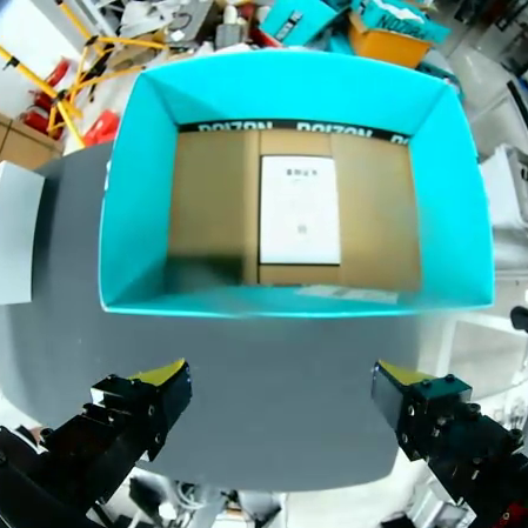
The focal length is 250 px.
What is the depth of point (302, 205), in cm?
34.5
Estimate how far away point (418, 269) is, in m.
0.345
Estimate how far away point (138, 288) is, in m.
0.258
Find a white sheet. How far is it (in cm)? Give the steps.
Pixel: (298, 211)
Endpoints: (260, 209), (337, 210)
Size in the image = sqrt((337 - 260)^2 + (210 - 209)^2) = 77 px
Physical size: about 11.1 cm
Distance from the camera = focal length * physical size / size in the image = 250 * 11.1 / 77 = 36.0 cm
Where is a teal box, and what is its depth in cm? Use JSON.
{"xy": [132, 212], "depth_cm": 24.0}
